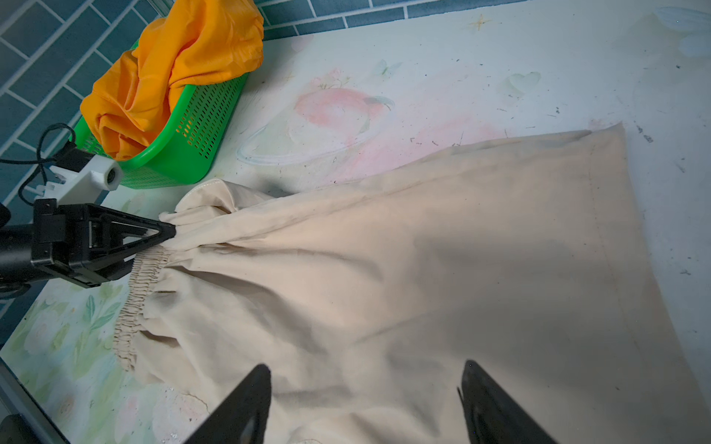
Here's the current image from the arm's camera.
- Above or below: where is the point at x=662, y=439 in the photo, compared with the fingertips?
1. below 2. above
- 1.
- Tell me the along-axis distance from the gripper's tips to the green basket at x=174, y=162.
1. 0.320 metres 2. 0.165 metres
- 1.
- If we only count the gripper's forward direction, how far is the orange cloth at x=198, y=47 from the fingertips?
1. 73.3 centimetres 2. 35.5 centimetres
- 2.
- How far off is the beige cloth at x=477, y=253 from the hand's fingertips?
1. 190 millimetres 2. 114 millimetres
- 1.
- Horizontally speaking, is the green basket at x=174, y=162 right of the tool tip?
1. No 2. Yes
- 1.
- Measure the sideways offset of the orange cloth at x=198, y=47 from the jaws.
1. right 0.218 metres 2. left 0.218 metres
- 2.
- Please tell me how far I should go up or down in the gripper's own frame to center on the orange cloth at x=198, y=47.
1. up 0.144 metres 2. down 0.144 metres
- 1.
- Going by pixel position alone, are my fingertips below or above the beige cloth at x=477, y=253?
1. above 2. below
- 2.
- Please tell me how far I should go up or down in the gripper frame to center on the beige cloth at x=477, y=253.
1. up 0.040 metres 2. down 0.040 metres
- 2.
